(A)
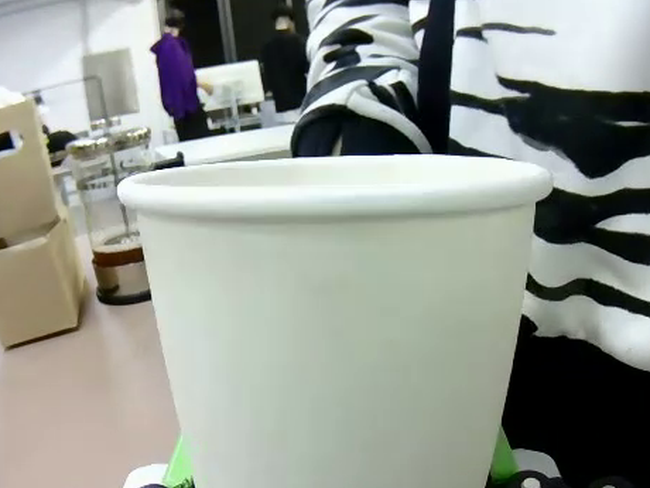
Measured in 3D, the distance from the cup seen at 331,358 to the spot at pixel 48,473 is 28.2cm.
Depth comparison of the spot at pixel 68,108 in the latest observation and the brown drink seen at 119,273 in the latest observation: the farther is the spot at pixel 68,108 in the latest observation.
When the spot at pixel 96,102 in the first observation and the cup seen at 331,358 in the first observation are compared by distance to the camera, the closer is the cup seen at 331,358 in the first observation.
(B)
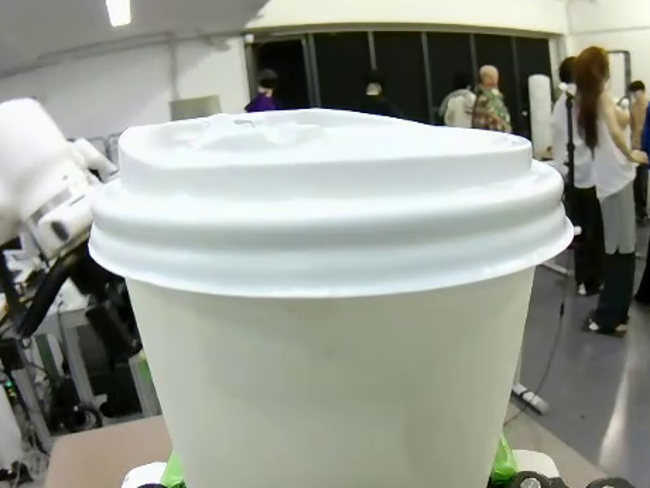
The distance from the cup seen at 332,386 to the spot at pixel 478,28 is 756.7cm.
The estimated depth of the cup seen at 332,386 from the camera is 6.4cm.
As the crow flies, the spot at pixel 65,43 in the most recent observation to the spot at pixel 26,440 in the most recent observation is 448.1cm.
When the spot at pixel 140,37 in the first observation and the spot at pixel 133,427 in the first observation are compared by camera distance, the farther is the spot at pixel 140,37 in the first observation.
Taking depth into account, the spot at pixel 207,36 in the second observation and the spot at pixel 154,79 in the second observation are 85.1cm apart.
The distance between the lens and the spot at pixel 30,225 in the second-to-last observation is 49.1cm.
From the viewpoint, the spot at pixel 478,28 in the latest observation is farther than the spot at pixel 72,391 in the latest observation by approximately 442.3cm.
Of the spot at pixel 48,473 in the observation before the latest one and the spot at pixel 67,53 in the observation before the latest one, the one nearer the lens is the spot at pixel 48,473 in the observation before the latest one.
